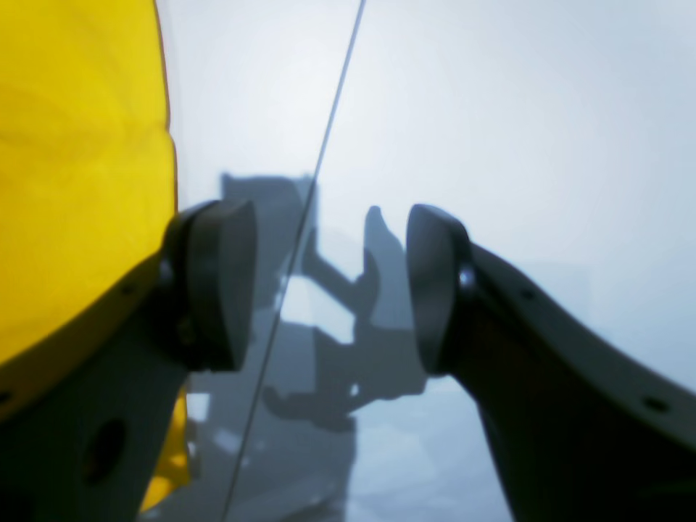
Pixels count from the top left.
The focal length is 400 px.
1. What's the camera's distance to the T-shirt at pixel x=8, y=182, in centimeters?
Maybe 13.9 centimeters.
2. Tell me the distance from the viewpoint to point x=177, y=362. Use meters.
Roughly 0.088 meters.
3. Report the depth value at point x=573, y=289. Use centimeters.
It's 18.1 centimeters away.
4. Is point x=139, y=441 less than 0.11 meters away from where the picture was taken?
Yes.
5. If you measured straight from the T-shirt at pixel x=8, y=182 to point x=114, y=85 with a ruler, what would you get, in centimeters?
Straight line: 5.4 centimeters.
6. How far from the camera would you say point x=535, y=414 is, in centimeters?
6.7 centimeters or so.
